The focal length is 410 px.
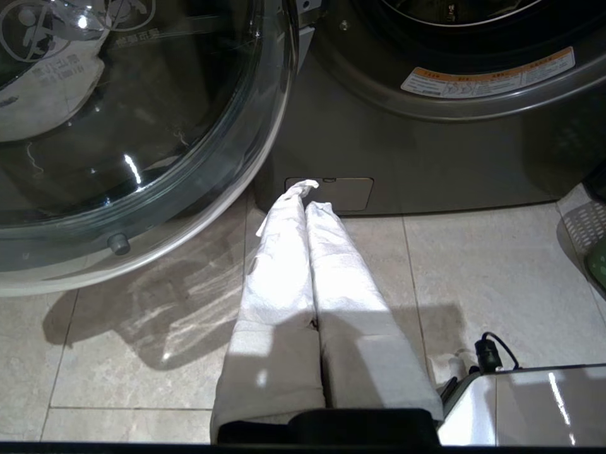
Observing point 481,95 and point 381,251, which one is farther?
point 381,251

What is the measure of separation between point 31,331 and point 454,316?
32.55 inches

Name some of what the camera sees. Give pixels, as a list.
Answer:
- open glass door (69, 127)

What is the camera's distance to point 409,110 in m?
0.65

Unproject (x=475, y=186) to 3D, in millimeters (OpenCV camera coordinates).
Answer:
(338, -79, 843)

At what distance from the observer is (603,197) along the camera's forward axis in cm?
93.3

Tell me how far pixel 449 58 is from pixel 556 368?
44.4cm

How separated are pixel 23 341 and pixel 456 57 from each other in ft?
3.00

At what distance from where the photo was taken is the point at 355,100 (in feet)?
2.05

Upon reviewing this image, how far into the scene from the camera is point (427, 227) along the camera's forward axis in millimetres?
910

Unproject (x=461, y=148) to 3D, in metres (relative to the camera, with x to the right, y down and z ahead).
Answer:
(0.271, -0.135, 0.734)

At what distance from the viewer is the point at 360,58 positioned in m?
0.60

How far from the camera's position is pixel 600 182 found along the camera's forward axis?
3.036ft

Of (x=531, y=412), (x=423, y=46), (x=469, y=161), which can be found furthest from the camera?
(x=469, y=161)

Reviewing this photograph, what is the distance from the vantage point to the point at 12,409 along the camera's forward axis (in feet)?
2.26

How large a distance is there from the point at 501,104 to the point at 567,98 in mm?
93

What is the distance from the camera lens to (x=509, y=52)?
2.068 feet

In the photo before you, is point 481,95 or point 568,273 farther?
point 568,273
